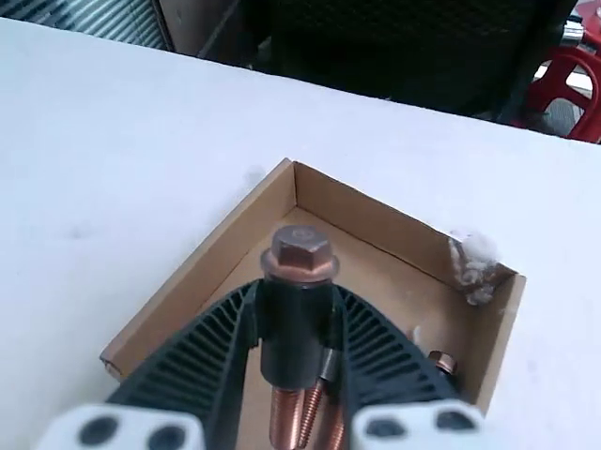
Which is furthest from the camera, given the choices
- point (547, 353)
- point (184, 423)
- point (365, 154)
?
point (365, 154)

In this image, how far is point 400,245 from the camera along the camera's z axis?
0.951 ft

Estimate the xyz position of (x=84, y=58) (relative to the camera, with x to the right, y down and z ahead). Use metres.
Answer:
(-0.227, -0.168, 0.426)

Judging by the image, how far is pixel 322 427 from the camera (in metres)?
0.227

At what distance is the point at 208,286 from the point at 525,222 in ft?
0.763

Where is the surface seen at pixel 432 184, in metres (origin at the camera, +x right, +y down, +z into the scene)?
(0.098, -0.033, 0.339)

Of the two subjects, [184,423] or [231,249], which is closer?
[184,423]

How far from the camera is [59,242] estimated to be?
0.950 feet

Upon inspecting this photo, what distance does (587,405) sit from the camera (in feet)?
0.779

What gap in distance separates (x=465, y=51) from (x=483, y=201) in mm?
399

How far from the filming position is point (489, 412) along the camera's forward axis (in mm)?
233

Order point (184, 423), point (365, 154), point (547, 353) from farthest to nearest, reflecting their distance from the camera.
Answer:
point (365, 154) > point (547, 353) > point (184, 423)

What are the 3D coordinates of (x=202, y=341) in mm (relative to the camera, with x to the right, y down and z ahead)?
(-25, 27, 100)

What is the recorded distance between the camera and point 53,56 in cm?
42.6

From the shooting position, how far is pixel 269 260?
0.396ft

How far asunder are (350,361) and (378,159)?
0.277 meters

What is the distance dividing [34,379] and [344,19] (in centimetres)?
58.6

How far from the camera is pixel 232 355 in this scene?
9.6 centimetres

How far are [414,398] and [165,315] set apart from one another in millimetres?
180

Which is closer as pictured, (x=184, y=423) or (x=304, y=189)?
(x=184, y=423)

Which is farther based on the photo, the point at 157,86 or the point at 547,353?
the point at 157,86

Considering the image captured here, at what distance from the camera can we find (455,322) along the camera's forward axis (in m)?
0.271

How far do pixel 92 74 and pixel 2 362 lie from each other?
28.2cm
